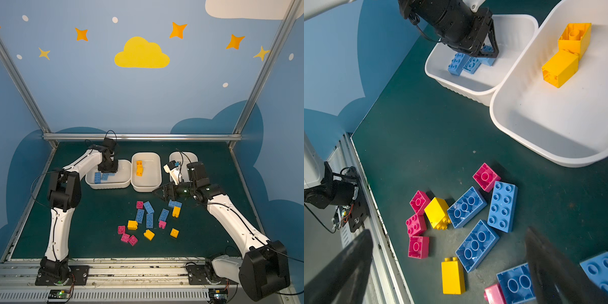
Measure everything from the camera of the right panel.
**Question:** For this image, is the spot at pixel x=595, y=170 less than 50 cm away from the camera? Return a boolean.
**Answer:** true

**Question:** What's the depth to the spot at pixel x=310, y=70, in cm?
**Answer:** Its depth is about 51.4 cm.

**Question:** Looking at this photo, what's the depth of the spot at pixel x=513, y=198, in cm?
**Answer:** 26.6 cm, roughly.

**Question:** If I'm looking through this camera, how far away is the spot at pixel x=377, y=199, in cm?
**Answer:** It's about 44.7 cm away.

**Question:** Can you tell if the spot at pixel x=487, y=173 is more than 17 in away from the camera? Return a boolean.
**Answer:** false

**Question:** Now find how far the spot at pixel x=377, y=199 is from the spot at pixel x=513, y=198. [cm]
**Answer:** I'd say 34.9 cm.

